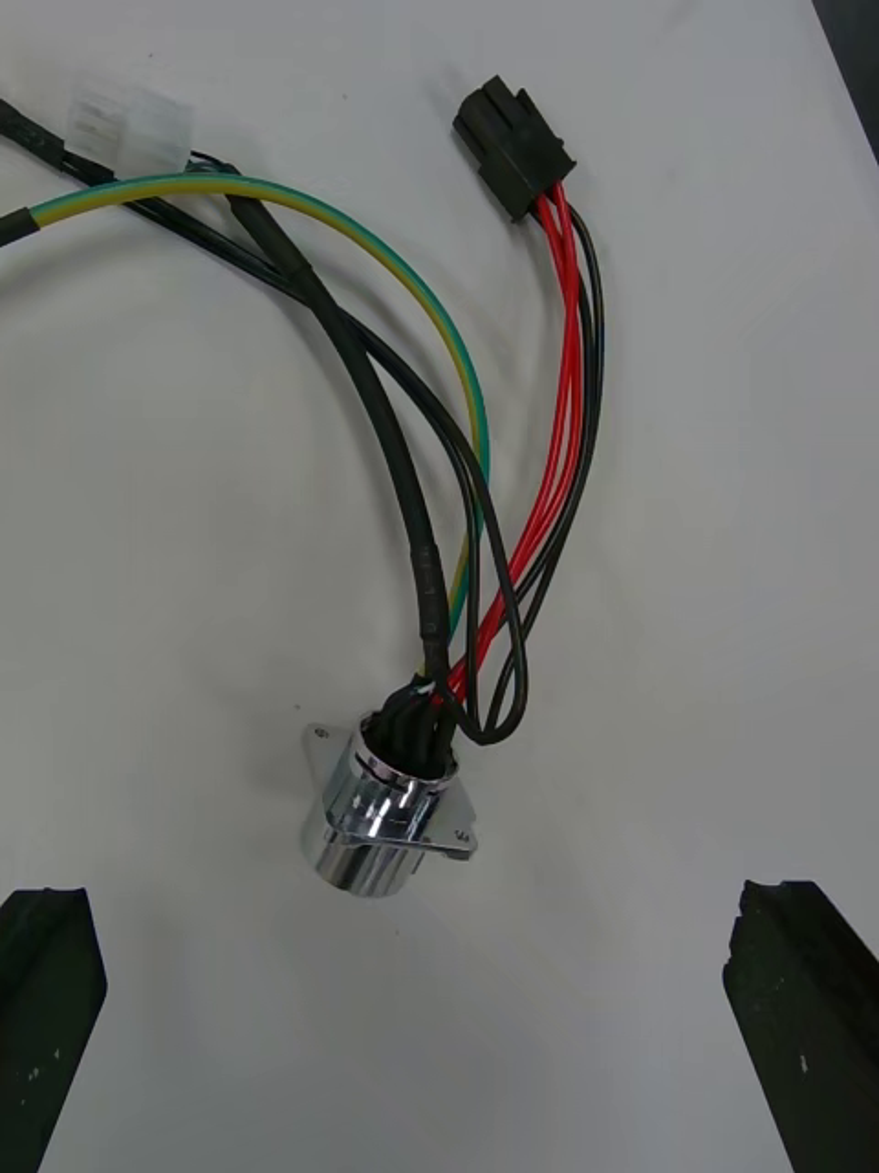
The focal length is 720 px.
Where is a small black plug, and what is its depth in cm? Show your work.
Location: (508, 151)
Opposite edges: (473, 94), (545, 193)
Span in pixels = sqrt((545 - 473)**2 + (193 - 94)**2) = 122 px
Real span ~ 2.5 cm
Depth = focal length * real span / span in pixels = 720 * 2.5 / 122 = 14.8 cm
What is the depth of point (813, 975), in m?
0.083
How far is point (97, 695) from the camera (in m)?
0.143
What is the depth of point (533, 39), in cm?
15.7
